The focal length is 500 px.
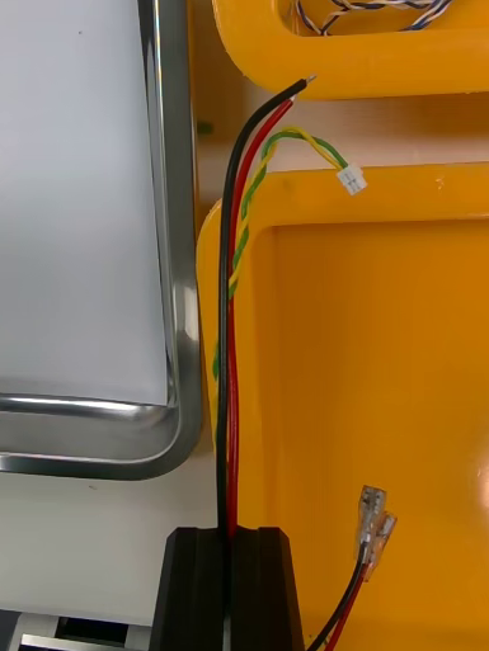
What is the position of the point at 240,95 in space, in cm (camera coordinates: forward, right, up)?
(19.1, -0.1, 9.0)

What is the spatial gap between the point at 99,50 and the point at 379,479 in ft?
0.743

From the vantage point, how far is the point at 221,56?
187 mm

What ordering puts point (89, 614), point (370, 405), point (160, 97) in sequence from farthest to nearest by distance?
point (89, 614) → point (370, 405) → point (160, 97)

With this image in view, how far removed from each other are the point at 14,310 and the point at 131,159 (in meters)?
0.093

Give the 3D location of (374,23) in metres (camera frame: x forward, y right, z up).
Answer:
(0.175, 0.047, 0.109)

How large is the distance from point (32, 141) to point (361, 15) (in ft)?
0.455

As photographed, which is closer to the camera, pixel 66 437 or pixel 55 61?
pixel 55 61

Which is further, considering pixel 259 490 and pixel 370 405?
pixel 370 405

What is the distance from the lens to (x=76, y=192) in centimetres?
21.0

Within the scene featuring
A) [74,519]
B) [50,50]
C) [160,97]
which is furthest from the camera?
[74,519]

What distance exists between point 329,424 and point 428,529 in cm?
7.7

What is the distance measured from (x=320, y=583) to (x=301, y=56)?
0.840 feet

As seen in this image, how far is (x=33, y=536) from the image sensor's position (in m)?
0.290

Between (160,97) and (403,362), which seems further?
(403,362)

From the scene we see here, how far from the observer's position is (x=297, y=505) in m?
0.258

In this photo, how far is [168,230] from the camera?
18.8 centimetres

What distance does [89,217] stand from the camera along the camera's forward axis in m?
0.213

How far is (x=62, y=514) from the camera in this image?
0.282m

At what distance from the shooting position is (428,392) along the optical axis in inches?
8.98

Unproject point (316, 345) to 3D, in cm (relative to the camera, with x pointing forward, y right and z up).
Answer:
(22.5, 3.2, -0.9)

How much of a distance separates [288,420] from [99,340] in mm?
97

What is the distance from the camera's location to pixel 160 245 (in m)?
0.211
